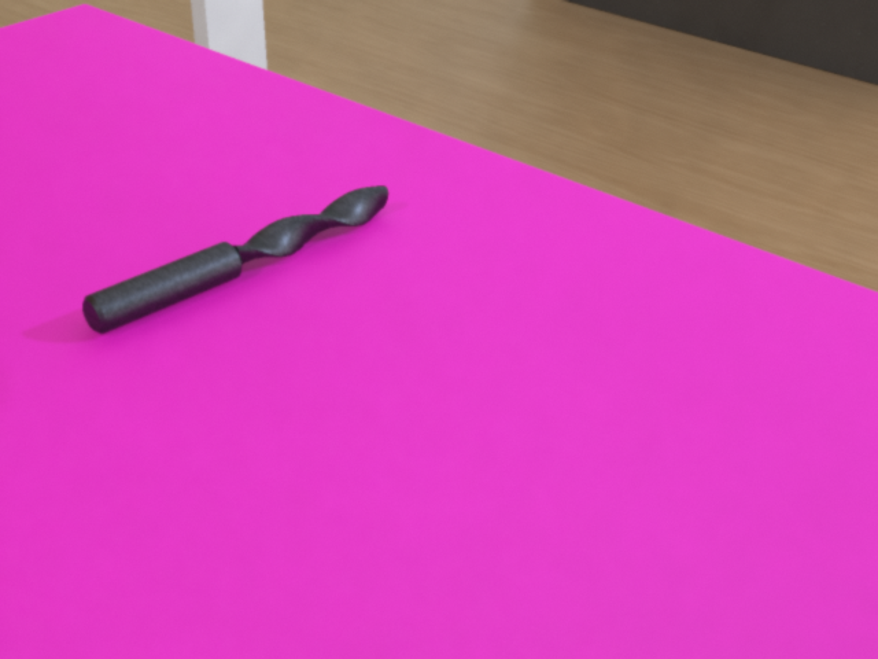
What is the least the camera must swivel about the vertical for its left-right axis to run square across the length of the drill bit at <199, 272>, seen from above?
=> Approximately 47°.
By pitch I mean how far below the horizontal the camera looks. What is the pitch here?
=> Approximately 32°.
